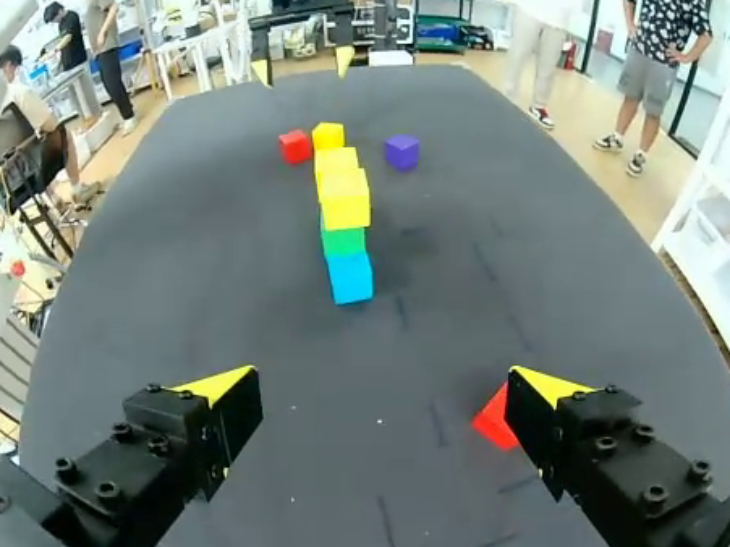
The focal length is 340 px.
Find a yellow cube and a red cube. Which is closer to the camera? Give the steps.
Yellow cube: at (343, 190), depth ≈ 21.2 cm
Red cube: at (297, 146), depth ≈ 38.7 cm
Compare the depths: 21.2 < 38.7
Answer: yellow cube
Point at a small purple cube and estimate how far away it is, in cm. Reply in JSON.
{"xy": [402, 149], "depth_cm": 36.9}
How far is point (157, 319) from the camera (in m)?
0.242
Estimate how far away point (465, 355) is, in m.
0.231
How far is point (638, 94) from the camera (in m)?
1.499
